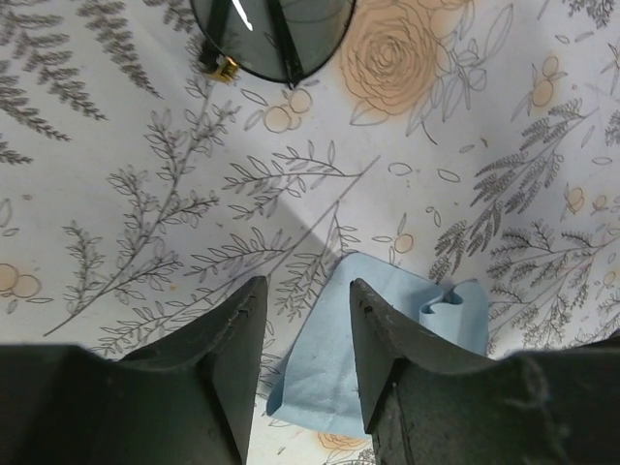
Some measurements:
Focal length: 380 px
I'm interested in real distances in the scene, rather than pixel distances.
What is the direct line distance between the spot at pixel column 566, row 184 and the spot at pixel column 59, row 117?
approx. 0.216 m

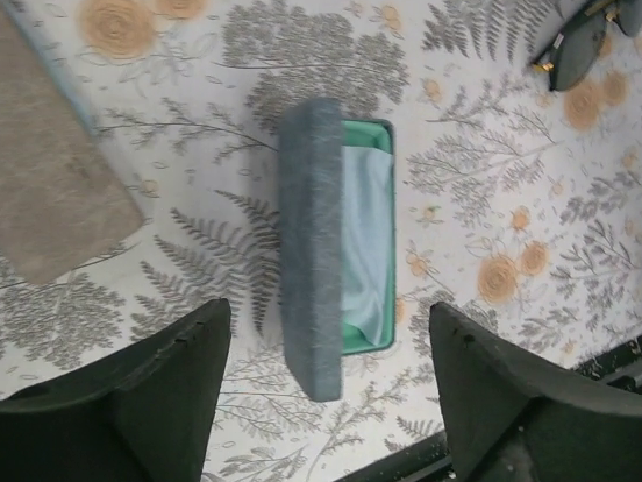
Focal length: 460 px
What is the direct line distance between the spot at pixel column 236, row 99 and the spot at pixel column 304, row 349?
approx. 0.161 m

